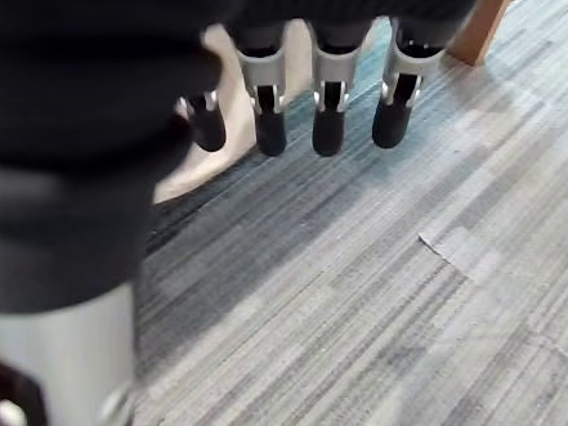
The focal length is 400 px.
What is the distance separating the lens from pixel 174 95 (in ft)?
0.215

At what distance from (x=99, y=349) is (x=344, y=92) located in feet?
0.424

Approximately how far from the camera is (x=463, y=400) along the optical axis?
535 millimetres

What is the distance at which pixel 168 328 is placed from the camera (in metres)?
0.611

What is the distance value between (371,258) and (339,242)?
0.061 meters

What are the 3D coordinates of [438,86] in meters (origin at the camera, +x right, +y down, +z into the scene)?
(0.336, -0.274, 0.859)

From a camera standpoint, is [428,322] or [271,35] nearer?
[271,35]

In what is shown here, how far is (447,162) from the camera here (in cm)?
75.1

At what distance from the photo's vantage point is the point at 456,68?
887 mm

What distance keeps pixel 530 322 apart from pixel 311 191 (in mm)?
422

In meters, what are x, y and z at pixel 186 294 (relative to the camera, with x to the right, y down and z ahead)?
(-0.154, 0.130, 0.639)

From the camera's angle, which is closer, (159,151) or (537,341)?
(159,151)

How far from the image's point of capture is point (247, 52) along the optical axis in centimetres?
14.1

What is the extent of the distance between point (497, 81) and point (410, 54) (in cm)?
89.1

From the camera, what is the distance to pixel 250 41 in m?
0.130

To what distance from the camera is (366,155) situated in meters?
0.770

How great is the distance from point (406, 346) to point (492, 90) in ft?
1.986

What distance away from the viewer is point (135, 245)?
2.73 inches

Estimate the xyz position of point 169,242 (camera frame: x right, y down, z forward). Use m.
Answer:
(-0.192, 0.052, 0.690)

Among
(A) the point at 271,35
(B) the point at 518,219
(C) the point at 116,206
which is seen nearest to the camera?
(C) the point at 116,206

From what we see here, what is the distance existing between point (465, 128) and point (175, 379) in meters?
0.703

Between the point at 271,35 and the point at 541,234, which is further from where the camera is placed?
the point at 541,234

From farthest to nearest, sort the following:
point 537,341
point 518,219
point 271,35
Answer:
point 518,219 > point 537,341 > point 271,35
